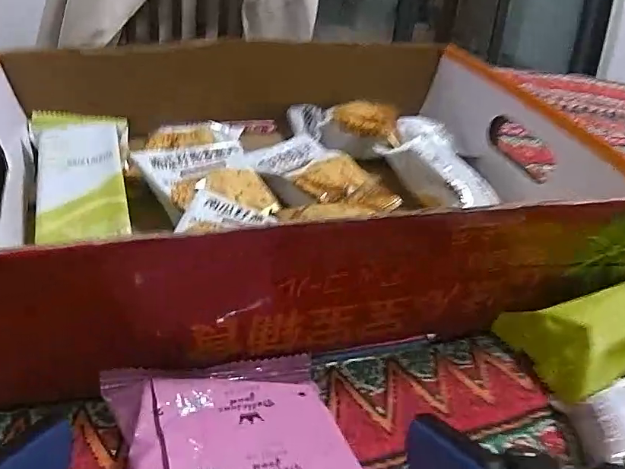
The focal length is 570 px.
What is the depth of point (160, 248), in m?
0.157
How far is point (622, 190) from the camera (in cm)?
24.3
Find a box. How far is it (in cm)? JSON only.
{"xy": [19, 324], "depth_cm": 16.3}
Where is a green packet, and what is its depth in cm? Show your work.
Location: (83, 198)
Edge pixels: (37, 186), (122, 176)
Span in the image = sqrt((122 - 37)^2 + (186 - 176)^2) = 86 px
Physical span: about 4.1 cm
Distance from the camera = focal length * physical span / span in the image = 570 * 4.1 / 86 = 27.2 cm
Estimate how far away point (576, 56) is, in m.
2.179
